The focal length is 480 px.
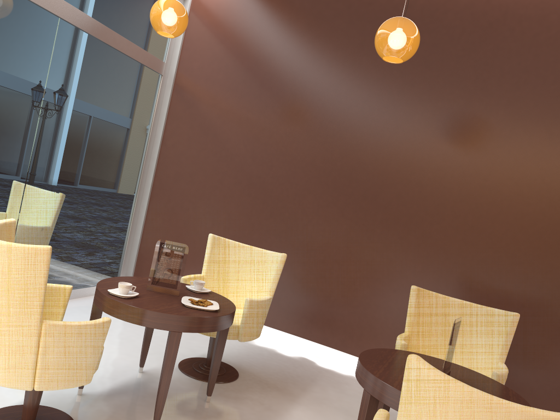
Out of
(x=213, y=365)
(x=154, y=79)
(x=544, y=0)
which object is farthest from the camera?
(x=154, y=79)

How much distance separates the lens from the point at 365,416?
7.82 ft

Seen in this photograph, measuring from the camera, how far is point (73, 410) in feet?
9.03

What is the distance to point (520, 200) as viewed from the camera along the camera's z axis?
4.08 m

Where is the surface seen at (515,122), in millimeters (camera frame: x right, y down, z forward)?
(2019, -748, 4160)

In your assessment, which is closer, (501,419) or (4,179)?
(501,419)

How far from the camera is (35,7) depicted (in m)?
3.77

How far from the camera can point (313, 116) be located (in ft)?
16.4

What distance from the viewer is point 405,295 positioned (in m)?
4.49

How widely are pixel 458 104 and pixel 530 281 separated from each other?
1662 mm

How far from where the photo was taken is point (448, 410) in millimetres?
1490

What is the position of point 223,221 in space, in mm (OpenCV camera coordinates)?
(-616, 128, 5279)

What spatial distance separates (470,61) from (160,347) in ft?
12.2

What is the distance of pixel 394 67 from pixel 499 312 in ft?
8.24

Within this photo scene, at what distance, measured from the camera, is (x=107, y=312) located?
2.73 m

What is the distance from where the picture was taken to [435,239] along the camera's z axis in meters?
4.41

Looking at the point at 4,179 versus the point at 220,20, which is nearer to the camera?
the point at 4,179

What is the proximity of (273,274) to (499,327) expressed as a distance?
65.0 inches

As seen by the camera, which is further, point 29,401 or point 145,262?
point 145,262

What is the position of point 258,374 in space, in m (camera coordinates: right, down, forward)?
(-0.17, 1.33, 3.93)

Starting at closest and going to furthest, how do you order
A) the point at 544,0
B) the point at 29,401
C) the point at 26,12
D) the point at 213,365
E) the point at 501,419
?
the point at 501,419
the point at 29,401
the point at 213,365
the point at 26,12
the point at 544,0

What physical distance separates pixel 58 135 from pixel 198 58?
1.91m

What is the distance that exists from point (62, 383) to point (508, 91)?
4.02 meters
